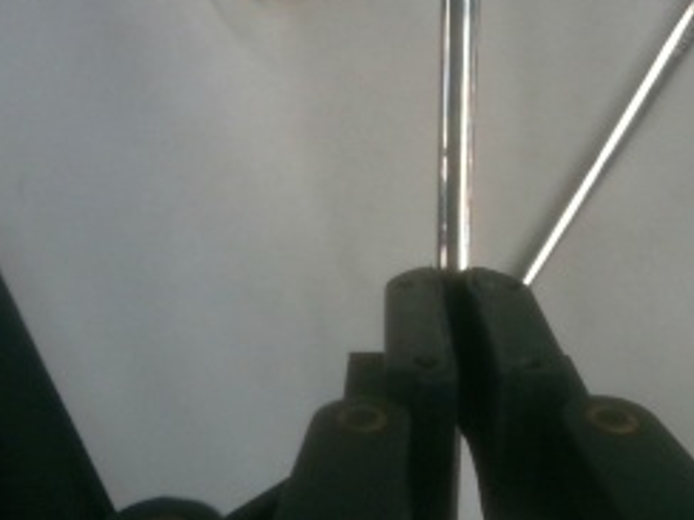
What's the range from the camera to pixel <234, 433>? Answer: 164 mm
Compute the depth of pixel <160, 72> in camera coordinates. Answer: 165 mm
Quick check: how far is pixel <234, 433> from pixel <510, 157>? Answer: 102 mm
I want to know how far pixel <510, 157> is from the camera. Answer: 160 mm
